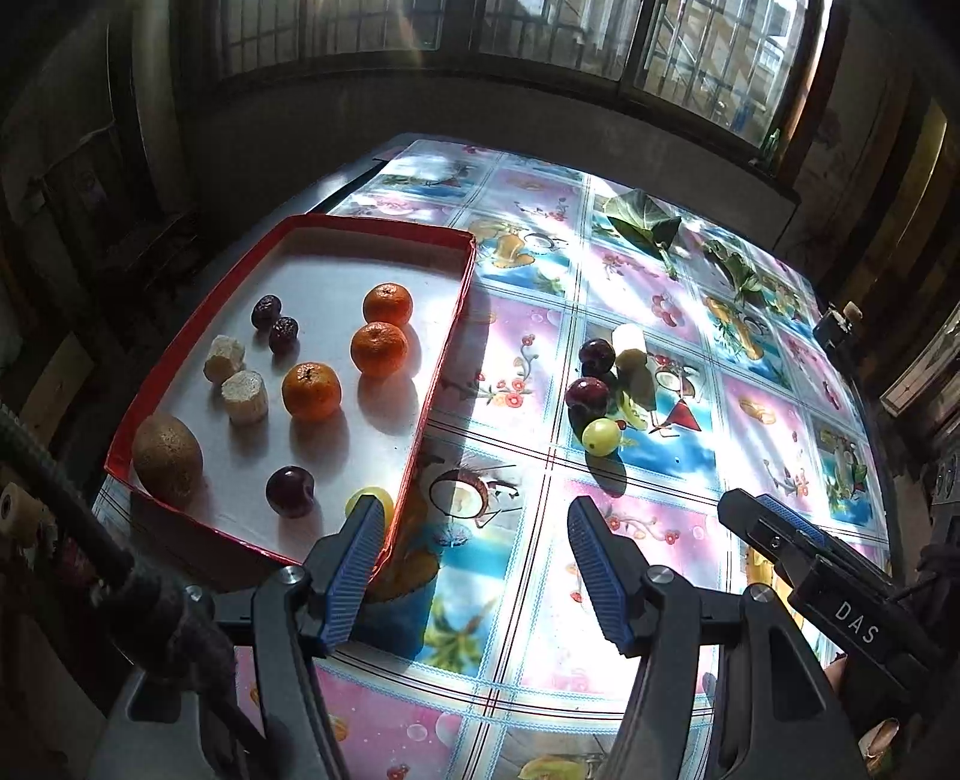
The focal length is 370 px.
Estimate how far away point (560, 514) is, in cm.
20.5
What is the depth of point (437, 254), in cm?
32.1
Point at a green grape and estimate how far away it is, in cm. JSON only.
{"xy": [601, 437], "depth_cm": 21.8}
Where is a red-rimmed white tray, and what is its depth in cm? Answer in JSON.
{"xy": [321, 264], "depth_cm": 30.6}
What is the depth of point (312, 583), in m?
0.073
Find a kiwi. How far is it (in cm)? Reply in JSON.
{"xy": [168, 459], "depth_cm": 15.0}
